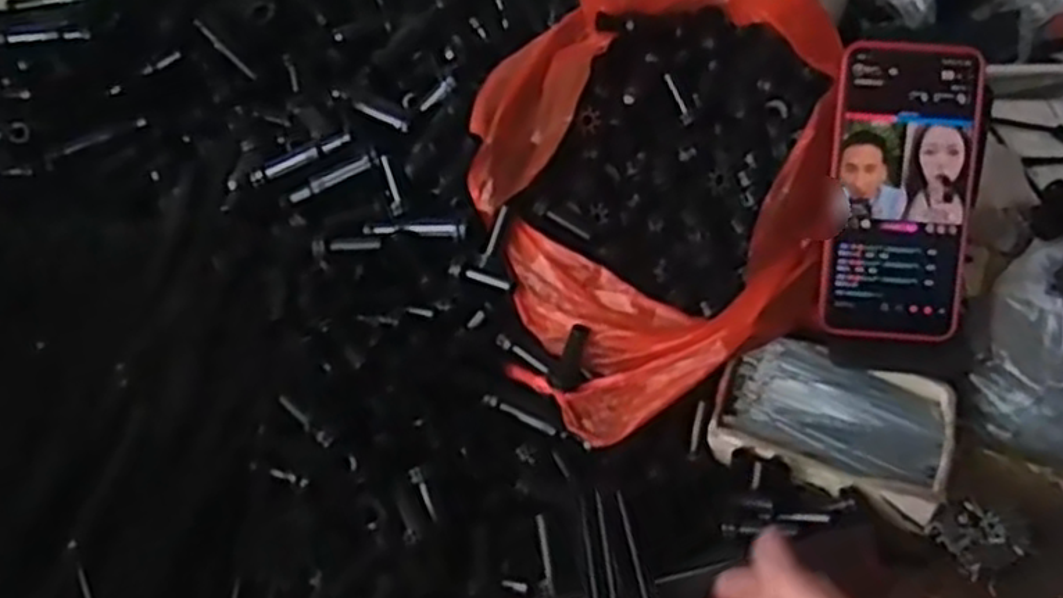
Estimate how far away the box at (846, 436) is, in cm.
52.9
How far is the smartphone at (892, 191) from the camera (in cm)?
52.1
